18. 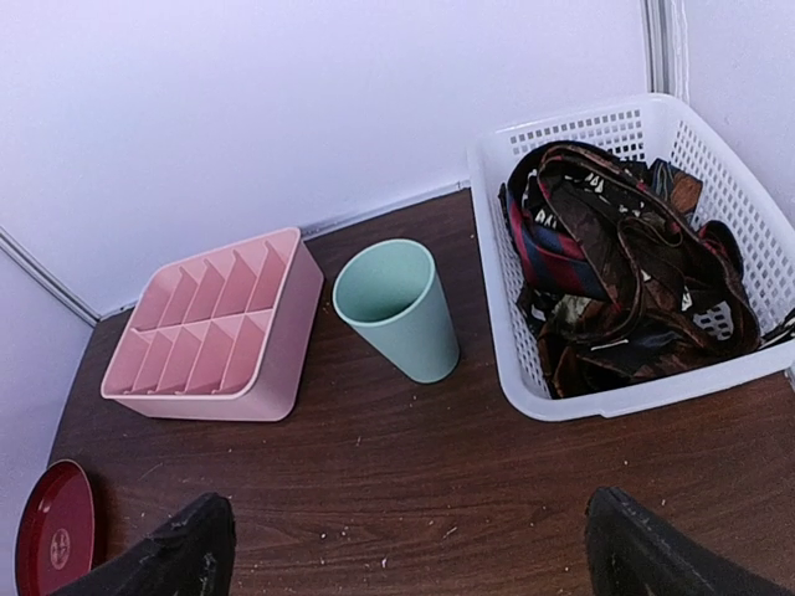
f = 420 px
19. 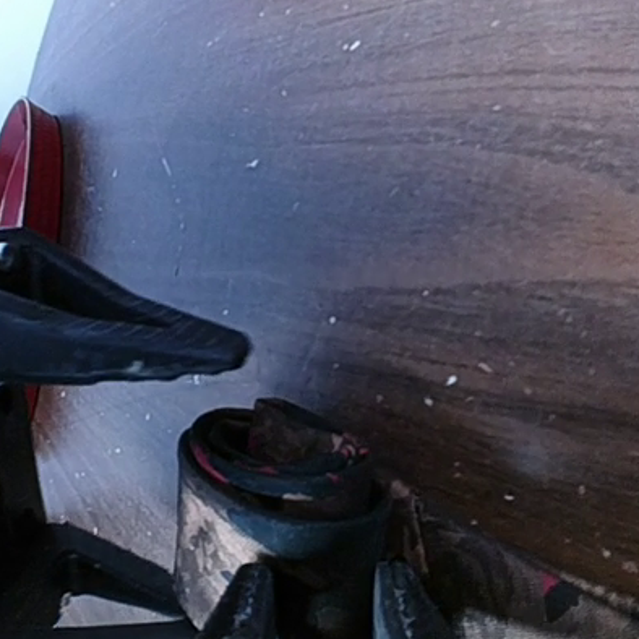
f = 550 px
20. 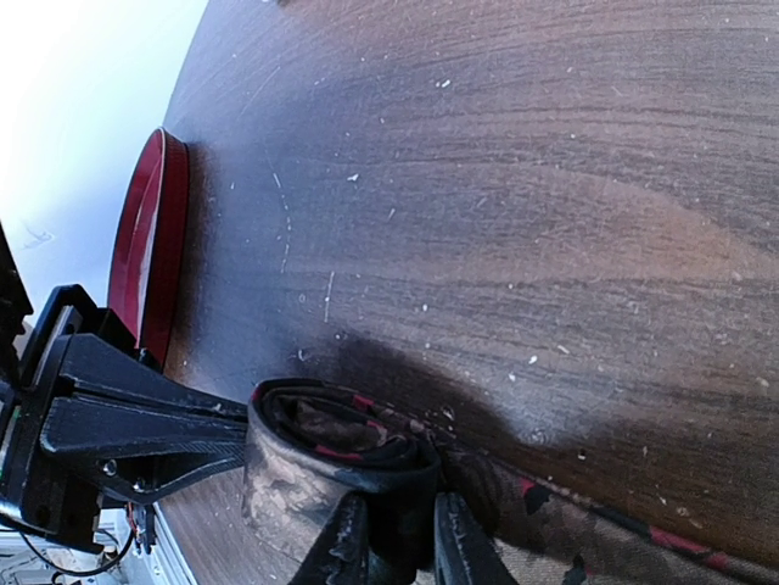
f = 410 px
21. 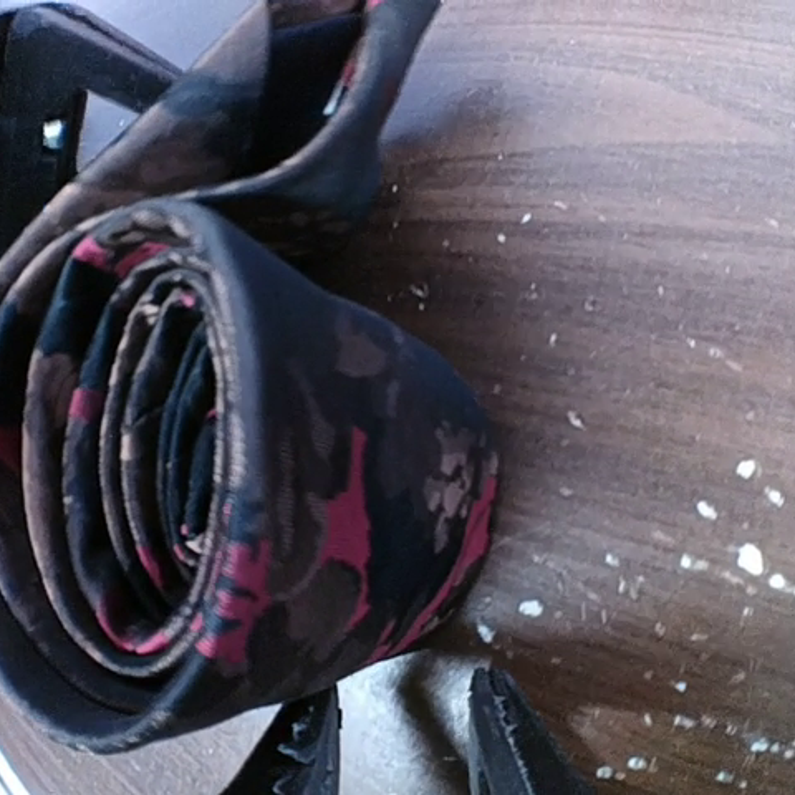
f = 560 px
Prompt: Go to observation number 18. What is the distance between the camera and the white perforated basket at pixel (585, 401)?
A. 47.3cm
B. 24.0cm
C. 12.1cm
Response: B.

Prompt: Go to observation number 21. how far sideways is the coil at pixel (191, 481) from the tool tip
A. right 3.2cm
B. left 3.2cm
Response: B.

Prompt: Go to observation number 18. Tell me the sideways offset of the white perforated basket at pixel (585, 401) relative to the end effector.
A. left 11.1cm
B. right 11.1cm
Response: B.

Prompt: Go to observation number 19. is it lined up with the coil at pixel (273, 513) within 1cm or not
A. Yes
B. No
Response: B.

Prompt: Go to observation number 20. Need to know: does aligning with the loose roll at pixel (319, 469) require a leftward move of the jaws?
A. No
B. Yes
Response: B.

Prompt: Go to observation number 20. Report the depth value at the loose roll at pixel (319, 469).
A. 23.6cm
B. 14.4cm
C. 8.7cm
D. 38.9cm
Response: C.

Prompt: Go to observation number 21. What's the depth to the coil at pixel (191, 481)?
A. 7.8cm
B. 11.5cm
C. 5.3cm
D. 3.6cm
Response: A.

